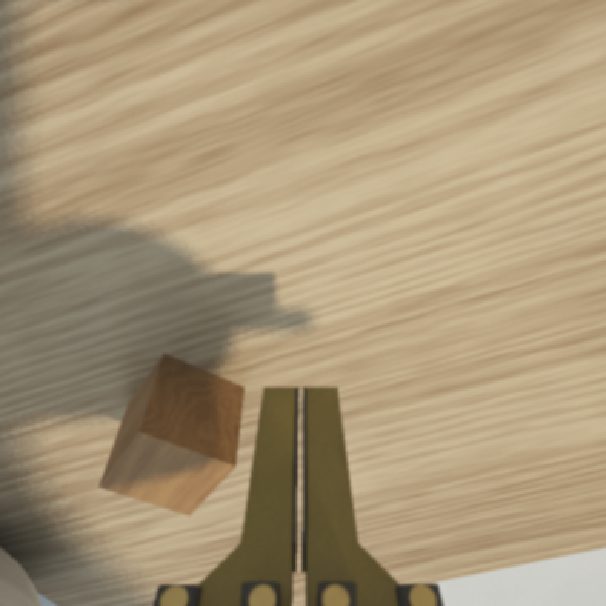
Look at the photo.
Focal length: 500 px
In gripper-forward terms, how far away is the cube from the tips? 1.8 centimetres
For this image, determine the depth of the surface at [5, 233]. 16.4 centimetres
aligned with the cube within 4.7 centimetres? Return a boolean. false
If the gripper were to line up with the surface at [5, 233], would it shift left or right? left
